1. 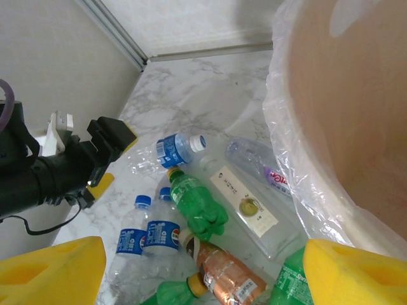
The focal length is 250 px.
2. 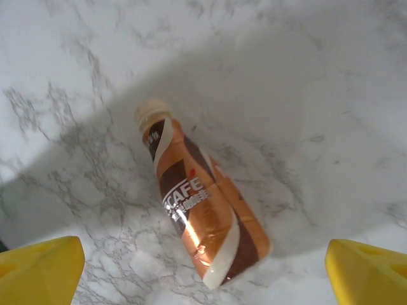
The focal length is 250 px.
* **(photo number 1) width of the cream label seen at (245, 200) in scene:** 0.032 metres.
